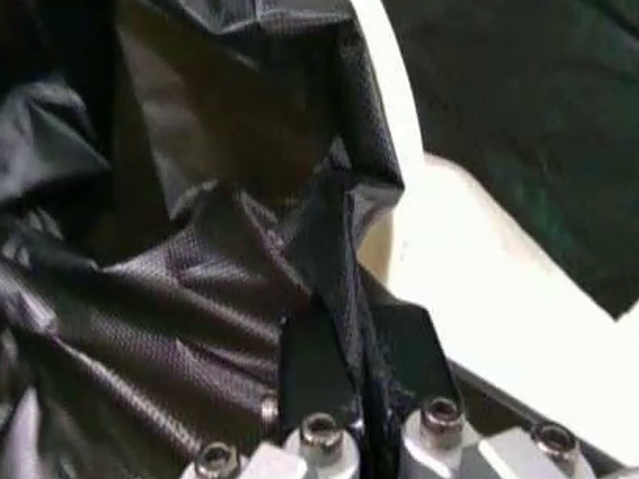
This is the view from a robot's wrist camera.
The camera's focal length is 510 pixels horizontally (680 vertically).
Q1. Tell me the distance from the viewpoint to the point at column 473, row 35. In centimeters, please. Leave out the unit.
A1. 32.5

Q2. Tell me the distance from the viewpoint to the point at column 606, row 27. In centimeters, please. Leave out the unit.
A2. 29.5

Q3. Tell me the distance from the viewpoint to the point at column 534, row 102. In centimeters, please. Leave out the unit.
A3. 33.1

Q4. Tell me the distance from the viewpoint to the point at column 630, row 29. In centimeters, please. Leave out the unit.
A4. 29.0

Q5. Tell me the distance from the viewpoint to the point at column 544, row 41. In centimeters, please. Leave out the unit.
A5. 31.1

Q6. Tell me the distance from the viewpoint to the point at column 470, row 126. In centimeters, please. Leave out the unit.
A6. 35.6

